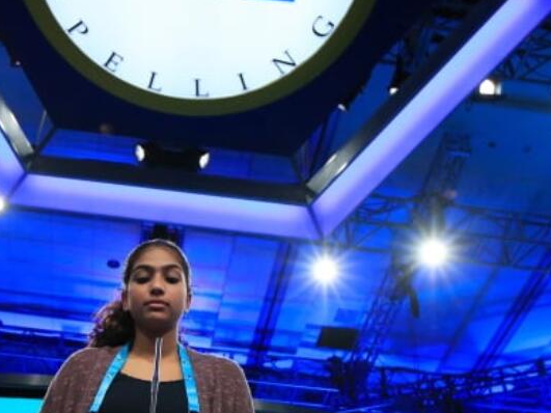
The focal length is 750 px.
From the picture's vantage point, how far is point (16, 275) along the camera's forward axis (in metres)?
10.4

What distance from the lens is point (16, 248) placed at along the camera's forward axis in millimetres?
9816

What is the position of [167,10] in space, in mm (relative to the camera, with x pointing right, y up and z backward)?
(-218, 393, -1476)

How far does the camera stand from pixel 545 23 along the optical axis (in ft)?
23.1

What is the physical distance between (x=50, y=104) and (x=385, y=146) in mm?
709

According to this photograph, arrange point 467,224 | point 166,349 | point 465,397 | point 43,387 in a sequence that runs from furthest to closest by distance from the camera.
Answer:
point 465,397
point 467,224
point 43,387
point 166,349

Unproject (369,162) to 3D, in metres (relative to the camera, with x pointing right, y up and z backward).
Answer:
(0.20, 0.09, -1.59)

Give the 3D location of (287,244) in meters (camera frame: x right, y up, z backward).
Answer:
(0.14, -0.47, -9.35)

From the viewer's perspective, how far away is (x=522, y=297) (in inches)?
406

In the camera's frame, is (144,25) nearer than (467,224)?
Yes

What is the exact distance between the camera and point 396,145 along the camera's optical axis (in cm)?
157

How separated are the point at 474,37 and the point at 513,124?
6860mm

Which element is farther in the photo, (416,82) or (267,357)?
(267,357)

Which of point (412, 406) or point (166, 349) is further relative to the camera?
point (412, 406)

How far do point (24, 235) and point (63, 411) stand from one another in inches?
343

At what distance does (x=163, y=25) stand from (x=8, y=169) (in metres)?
0.46

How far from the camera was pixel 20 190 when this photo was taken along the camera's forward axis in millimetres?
1605

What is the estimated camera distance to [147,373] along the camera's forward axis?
1.33 meters

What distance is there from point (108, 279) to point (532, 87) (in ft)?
19.9

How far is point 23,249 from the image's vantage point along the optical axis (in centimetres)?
983

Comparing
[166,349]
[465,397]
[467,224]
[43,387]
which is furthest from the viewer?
[465,397]

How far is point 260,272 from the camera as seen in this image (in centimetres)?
998

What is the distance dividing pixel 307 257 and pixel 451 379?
337 cm
